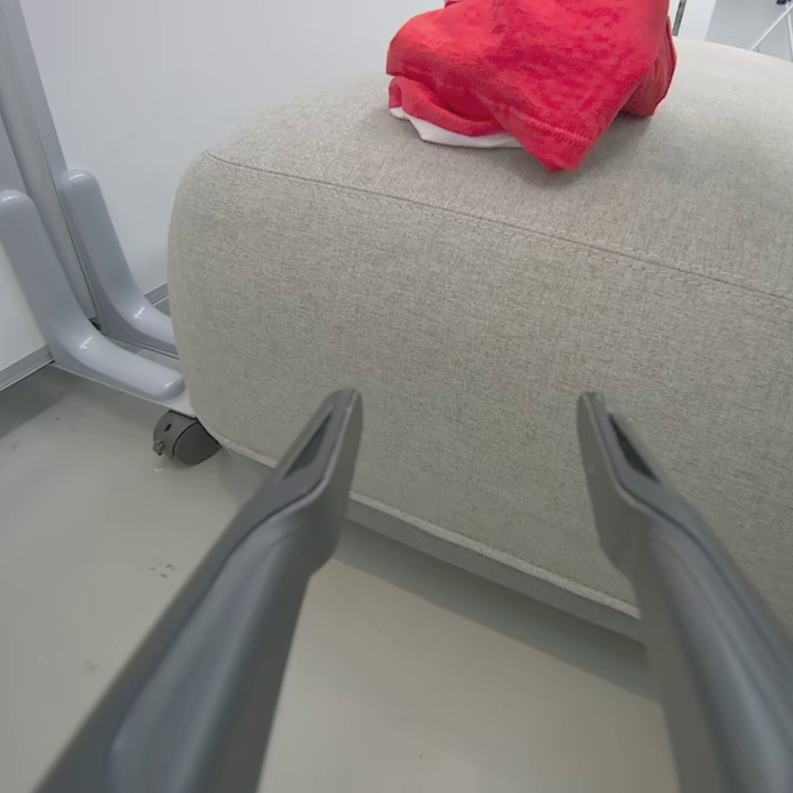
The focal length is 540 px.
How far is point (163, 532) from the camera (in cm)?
45.7
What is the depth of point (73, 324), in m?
0.523
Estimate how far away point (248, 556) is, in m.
0.075
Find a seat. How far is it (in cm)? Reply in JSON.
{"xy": [629, 387], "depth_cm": 25.1}
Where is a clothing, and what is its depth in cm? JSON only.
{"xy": [535, 71], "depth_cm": 25.6}
